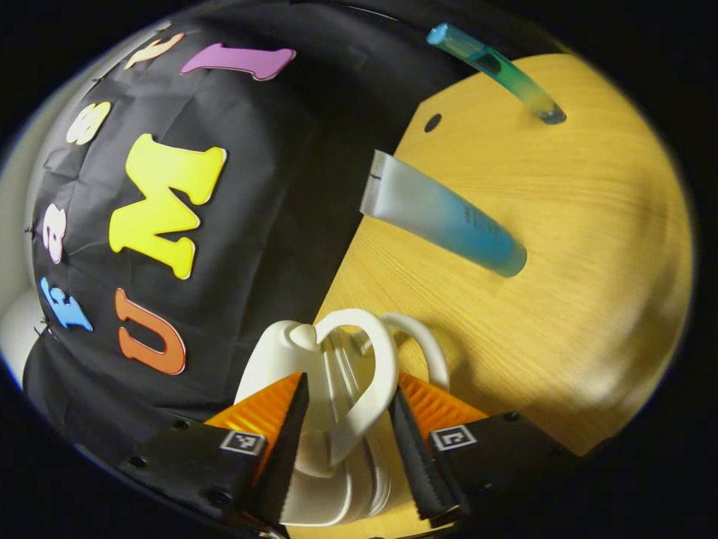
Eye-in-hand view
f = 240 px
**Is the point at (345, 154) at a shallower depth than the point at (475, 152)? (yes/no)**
no

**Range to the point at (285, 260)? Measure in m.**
roughly 0.516 m

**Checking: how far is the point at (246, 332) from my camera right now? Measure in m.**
roughly 0.553 m

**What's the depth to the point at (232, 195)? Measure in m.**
roughly 0.435 m

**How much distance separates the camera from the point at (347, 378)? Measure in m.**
roughly 0.167 m

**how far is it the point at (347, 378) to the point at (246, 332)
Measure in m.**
roughly 0.487 m

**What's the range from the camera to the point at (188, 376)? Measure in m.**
roughly 0.561 m

